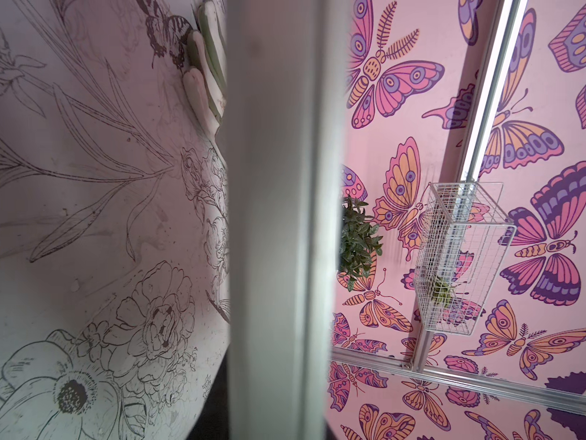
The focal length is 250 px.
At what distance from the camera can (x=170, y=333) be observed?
0.723 ft

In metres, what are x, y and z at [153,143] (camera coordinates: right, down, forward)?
(-0.119, -0.061, 0.195)

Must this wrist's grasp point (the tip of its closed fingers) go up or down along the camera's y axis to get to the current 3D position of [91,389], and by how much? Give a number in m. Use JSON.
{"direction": "down", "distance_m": 0.055}

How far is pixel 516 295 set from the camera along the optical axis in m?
0.719

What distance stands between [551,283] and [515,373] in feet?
1.106

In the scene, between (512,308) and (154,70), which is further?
(512,308)

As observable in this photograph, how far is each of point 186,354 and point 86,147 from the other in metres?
0.204

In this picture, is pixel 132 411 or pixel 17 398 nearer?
pixel 17 398

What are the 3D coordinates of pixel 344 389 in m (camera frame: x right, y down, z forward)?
(0.172, 0.553, 0.897)

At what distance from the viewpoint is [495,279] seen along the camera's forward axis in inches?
27.82

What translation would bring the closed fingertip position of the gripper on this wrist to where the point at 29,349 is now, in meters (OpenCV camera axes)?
(-0.128, 0.016, 0.020)

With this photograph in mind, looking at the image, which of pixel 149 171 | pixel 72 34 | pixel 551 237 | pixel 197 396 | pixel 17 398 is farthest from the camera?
pixel 551 237

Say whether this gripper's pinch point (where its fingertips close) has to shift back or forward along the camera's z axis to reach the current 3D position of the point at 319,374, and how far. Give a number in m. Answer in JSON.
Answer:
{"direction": "back", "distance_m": 0.043}

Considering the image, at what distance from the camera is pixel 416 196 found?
61.5 cm

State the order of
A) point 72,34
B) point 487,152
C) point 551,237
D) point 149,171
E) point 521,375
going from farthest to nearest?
point 521,375 → point 551,237 → point 487,152 → point 149,171 → point 72,34

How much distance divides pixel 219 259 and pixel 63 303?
0.605 ft

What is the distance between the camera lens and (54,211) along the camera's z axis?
0.125m

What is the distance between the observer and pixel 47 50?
0.390 ft

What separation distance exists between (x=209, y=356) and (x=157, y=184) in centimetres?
20.4

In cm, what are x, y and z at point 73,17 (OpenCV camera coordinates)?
(-13.3, -11.5, 13.1)

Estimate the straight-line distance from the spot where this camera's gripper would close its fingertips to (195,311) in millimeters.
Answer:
194

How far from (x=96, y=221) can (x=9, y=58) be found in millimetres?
89

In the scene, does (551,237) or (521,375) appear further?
(521,375)

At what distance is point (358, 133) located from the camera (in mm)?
561

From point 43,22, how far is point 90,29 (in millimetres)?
29

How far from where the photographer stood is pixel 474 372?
0.884m

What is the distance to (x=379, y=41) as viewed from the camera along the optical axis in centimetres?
46.9
